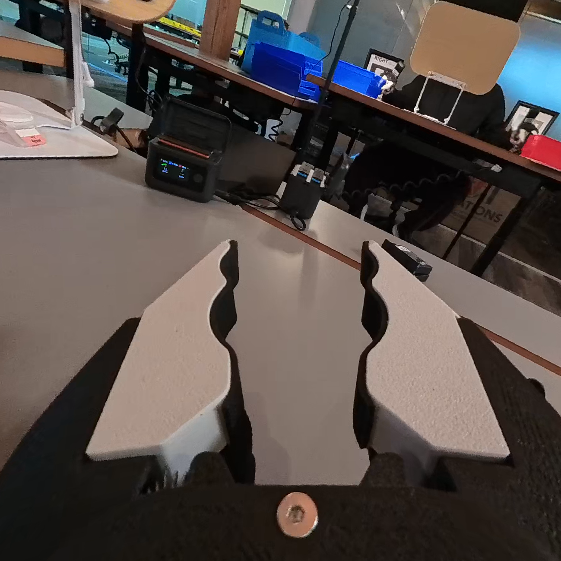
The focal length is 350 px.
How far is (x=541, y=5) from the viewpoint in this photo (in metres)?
2.649

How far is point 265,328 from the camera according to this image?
257 millimetres

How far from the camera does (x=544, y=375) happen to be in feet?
1.052

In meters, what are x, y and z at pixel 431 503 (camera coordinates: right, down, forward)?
(0.022, 0.032, 0.051)

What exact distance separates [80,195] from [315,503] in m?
0.361

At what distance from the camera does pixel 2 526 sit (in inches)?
2.21

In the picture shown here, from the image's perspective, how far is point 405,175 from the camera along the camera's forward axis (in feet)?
5.407

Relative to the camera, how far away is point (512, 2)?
3.568 feet

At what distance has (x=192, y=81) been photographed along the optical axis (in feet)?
6.456

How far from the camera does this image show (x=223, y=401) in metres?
0.072

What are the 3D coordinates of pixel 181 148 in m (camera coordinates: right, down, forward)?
(-0.104, -0.144, 0.379)

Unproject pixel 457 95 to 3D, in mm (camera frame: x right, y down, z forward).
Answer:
(712, -747, 1325)

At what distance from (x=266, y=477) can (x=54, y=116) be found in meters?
0.528

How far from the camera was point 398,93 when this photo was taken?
1.625 metres
